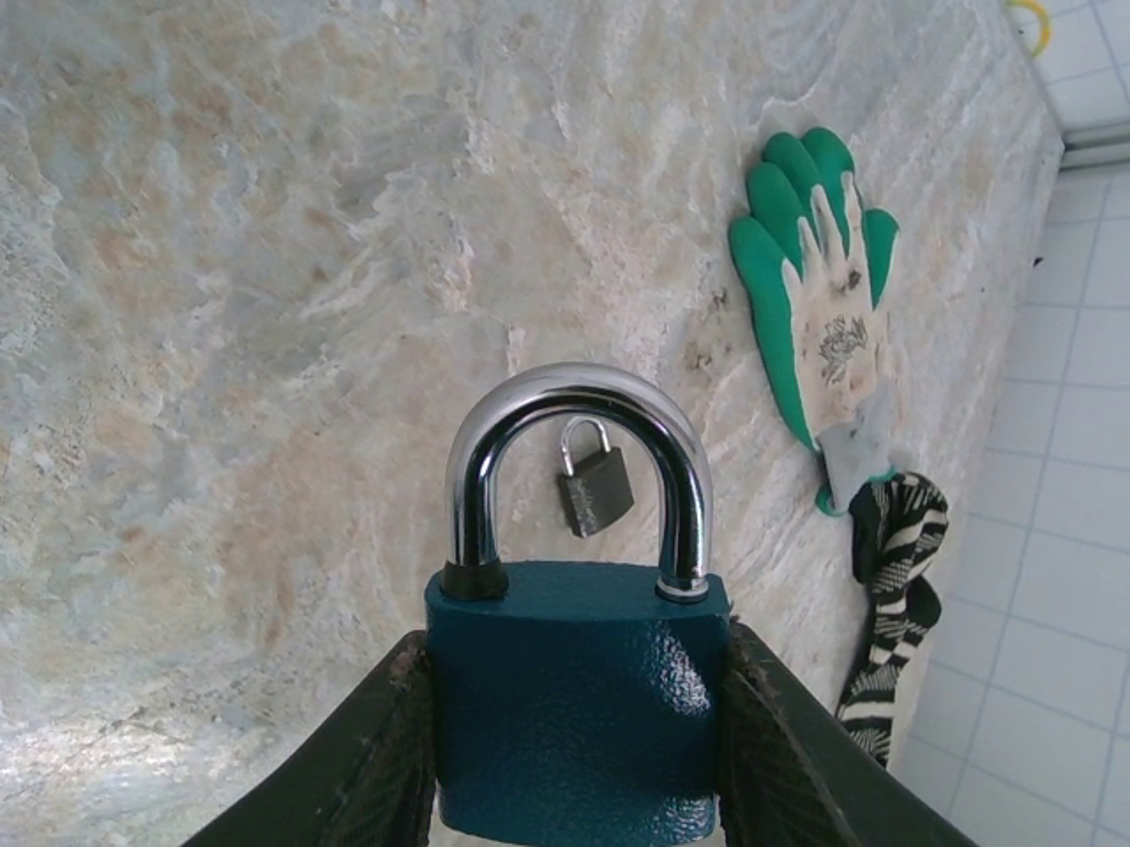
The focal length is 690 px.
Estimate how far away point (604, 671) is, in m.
0.08
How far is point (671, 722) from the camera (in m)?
0.08
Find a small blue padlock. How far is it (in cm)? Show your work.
Position in the image: (578, 669)
Endpoints: (428, 605), (728, 605)
Apparent span = 728 - 428 = 300 px
Physical span ≈ 3.7 cm
Depth = focal length · physical span / apparent span = 690 · 3.7 / 300 = 8.5 cm
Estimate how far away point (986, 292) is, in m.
0.54
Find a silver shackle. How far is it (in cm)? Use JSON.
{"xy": [613, 396], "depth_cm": 8.2}
